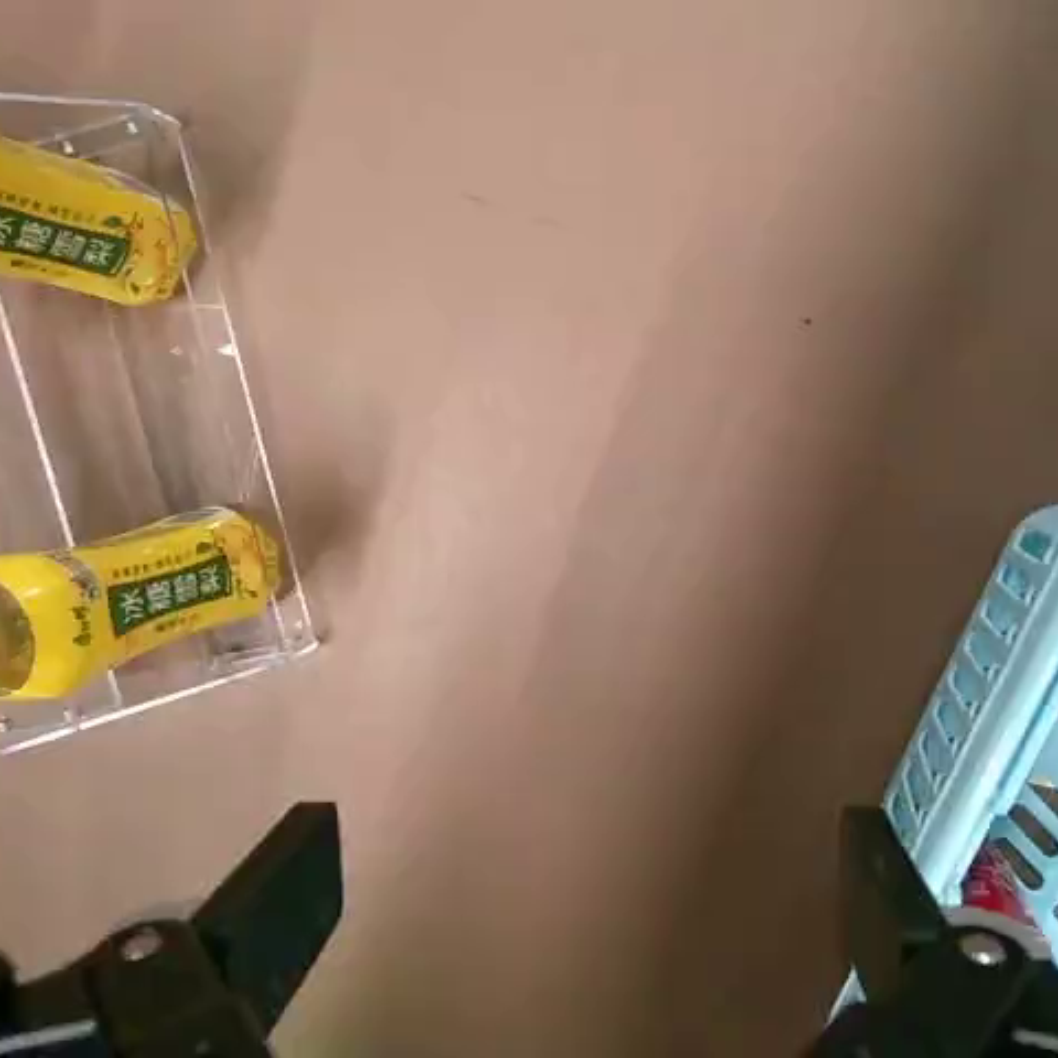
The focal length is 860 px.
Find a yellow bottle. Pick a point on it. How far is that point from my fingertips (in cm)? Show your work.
Where the fingertips would meet: pixel (595, 818), depth ≈ 15.6 cm
Yellow bottle: pixel (27, 627), depth ≈ 33.1 cm
Ahead = object depth - fingertip depth = 33.1 - 15.6 = 17.5 cm
Right of the fingertips ≈ -23.1 cm
Down from the fingertips ≈ -1.7 cm
Straight-line distance = sqrt(ahead^2 + right^2 + down^2) = sqrt(17.5^2 + (-23.1)^2 + (-1.7)^2) = 29.0 cm
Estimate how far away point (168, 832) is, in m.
0.542
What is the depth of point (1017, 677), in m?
0.290
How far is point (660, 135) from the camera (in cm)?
44.2
